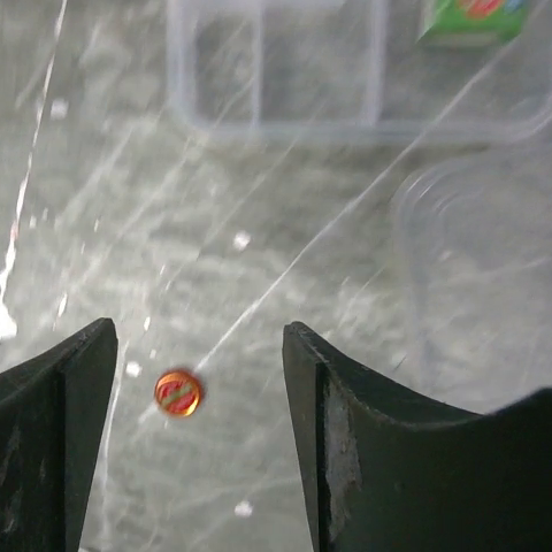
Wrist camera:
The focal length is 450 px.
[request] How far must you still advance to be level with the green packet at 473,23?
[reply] 10 cm or so.
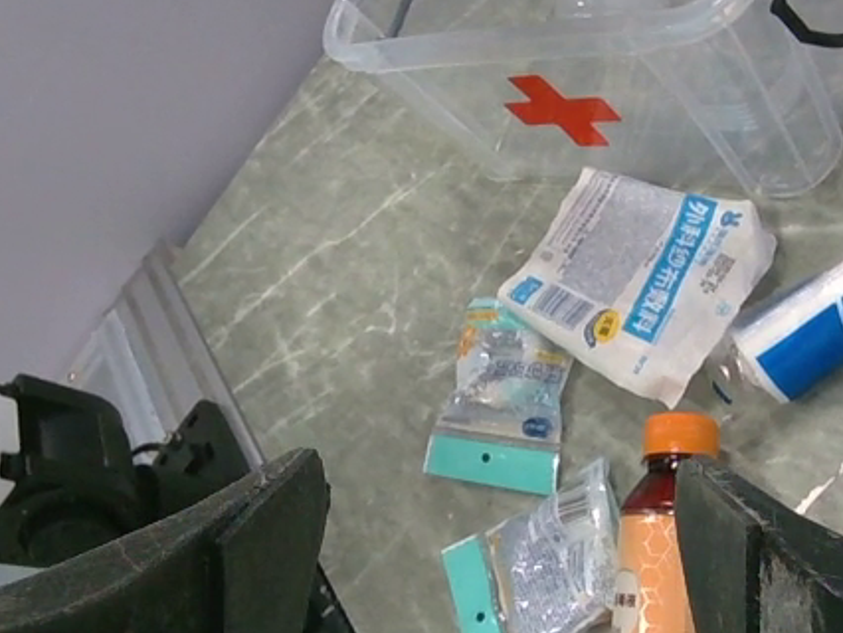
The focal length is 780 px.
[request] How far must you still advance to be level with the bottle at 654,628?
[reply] 2 cm or so.
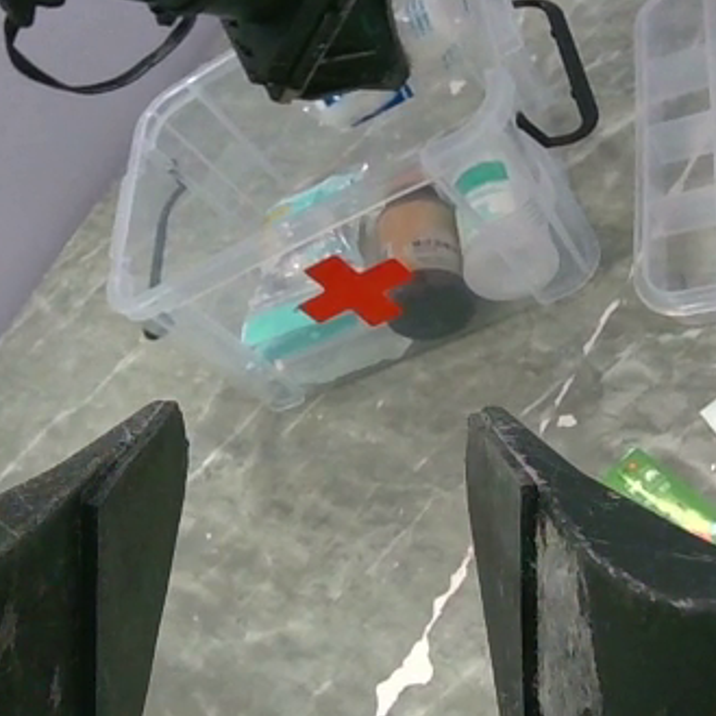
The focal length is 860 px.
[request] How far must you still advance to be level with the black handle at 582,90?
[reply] 30 cm or so.
